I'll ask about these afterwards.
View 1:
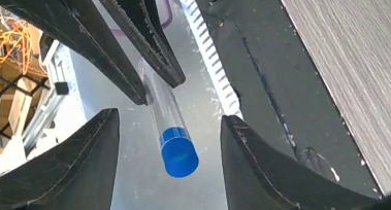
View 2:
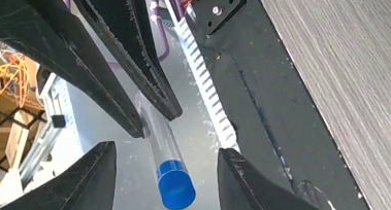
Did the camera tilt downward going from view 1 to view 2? no
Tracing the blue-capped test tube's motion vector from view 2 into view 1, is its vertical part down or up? up
